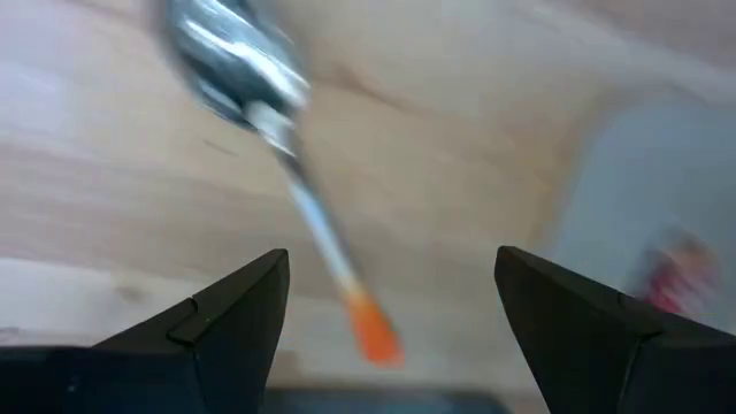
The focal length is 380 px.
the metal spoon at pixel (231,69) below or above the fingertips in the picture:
Above
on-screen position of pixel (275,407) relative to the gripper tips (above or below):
Below
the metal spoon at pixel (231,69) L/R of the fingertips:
Left
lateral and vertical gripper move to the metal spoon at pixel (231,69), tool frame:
Left by 53 millimeters / up by 55 millimeters
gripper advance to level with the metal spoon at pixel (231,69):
30 millimeters
